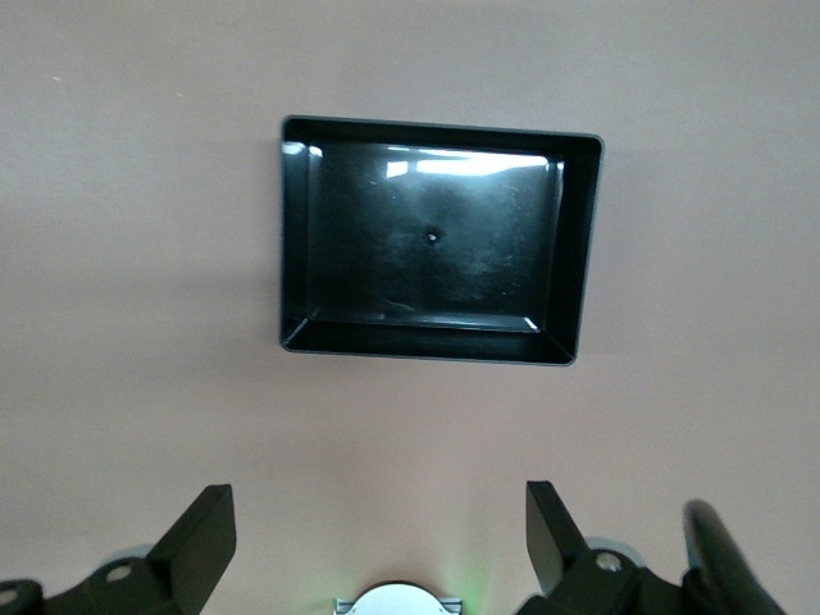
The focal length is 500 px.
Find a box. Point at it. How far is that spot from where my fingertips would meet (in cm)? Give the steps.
Where the fingertips would meet: at (380, 490), depth ≈ 16.4 cm
Box: at (423, 340), depth ≈ 59.4 cm
Forward = object depth - fingertip depth = 59.4 - 16.4 = 43.0 cm
Right of the fingertips ≈ 2.3 cm
Down from the fingertips ≈ -2.3 cm
Distance = sqrt(forward^2 + right^2 + down^2) = sqrt(43.0^2 + 2.3^2 + (-2.3)^2) = 43.1 cm
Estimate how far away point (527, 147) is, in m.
0.572
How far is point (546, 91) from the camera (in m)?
0.569
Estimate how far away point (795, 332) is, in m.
0.630
